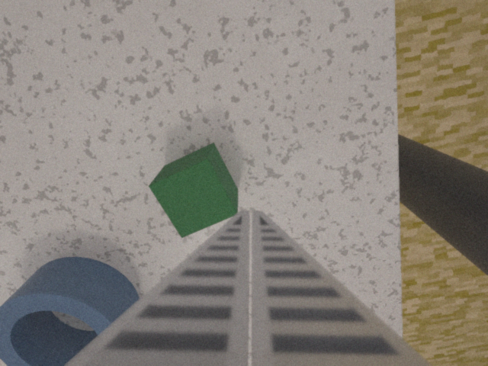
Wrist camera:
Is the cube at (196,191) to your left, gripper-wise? Yep.
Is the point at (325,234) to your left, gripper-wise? Nope.
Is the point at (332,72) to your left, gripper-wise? Nope.
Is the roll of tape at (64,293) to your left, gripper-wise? Yep.
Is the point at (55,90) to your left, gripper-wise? Yep.
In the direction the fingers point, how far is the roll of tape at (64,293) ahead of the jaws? 9.1 cm.
